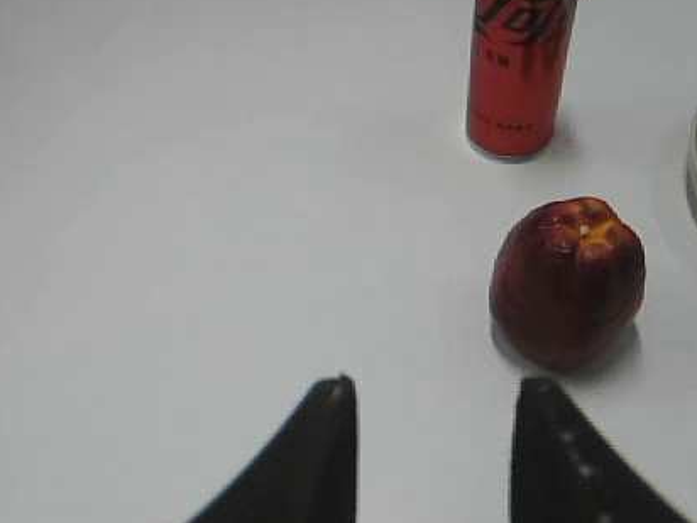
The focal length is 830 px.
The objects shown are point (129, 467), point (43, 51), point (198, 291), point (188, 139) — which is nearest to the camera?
point (129, 467)

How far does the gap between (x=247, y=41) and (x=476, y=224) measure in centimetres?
23.1

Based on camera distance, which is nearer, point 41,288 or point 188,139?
point 41,288

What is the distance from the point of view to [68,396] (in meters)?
0.396

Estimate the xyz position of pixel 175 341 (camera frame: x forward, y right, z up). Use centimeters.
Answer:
(41.0, -8.2, -3.8)

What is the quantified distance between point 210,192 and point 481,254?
0.158 m

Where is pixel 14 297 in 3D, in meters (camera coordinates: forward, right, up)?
(0.437, -0.167, -0.017)

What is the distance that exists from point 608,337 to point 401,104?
22.4 cm

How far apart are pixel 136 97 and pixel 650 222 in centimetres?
32.5

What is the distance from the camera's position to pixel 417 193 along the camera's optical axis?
1.522 ft

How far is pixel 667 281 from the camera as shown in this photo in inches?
16.11

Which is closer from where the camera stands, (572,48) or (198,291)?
(198,291)

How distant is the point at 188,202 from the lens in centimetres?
47.2

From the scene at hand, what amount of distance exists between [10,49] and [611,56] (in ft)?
1.337

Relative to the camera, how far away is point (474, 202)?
0.457 m

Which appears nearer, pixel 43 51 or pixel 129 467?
pixel 129 467

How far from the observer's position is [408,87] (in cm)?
53.0

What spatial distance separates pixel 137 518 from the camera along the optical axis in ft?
1.168

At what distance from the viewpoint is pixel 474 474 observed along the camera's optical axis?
35.1cm

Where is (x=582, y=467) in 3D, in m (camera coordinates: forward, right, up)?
(0.091, 0.026, -0.023)

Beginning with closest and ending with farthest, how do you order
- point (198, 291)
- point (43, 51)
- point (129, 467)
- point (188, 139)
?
1. point (129, 467)
2. point (198, 291)
3. point (188, 139)
4. point (43, 51)

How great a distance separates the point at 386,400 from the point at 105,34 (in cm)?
35.8

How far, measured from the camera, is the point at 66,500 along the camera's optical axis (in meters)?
0.365
